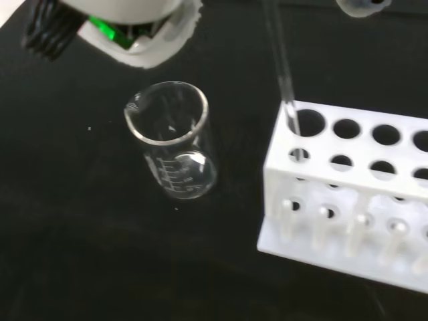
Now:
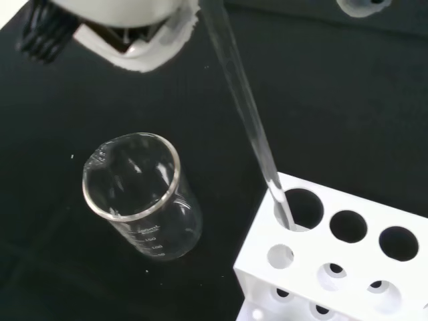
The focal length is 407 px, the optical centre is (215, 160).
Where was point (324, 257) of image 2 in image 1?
[332, 150]
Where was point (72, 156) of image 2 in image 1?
[89, 128]
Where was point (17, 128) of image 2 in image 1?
[33, 110]
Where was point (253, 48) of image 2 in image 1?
[238, 31]
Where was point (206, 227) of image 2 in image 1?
[221, 170]
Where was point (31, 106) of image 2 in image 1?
[43, 92]
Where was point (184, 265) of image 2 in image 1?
[207, 200]
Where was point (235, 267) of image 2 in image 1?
[265, 167]
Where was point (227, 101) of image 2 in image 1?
[223, 73]
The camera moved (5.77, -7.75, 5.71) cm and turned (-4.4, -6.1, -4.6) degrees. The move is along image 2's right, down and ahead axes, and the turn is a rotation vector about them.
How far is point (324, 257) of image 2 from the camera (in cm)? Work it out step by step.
In image 1: (332, 150)
Lens distortion: small
Corrected for the turn = (332, 150) rotated by (4.4, 6.1, 4.6) degrees = (383, 129)
Disparity in y = 129 - 257 = -128 px
Pixels from centre = 129 - 160 = -31 px
Depth = (focal length * move down - pixels from centre * move ahead) / disparity = (407 * (-7.75) - (-31) * 5.71) / (-128) = (-3154.25 - (-177.01)) / (-128) = -2977.24 / (-128) = 23.3 cm
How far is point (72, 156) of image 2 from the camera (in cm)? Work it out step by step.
In image 1: (89, 128)
Lens distortion: small
Corrected for the turn = (89, 128) rotated by (4.4, 6.1, 4.6) degrees = (138, 89)
Disparity in y = 89 - 156 = -67 px
Pixels from centre = 89 - 160 = -71 px
Depth = (focal length * move down - pixels from centre * move ahead) / disparity = (407 * (-7.75) - (-71) * 5.71) / (-67) = (-3154.25 - (-405.41)) / (-67) = -2748.84 / (-67) = 41.0 cm
